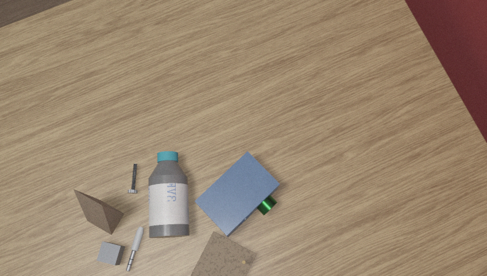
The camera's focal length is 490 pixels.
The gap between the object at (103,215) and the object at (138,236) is 3.0 cm.
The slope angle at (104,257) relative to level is 0°.
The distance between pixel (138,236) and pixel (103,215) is 7.6 cm.
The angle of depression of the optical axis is 76°.
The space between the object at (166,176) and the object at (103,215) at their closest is 4.1 cm.
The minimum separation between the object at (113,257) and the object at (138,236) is 1.0 cm.
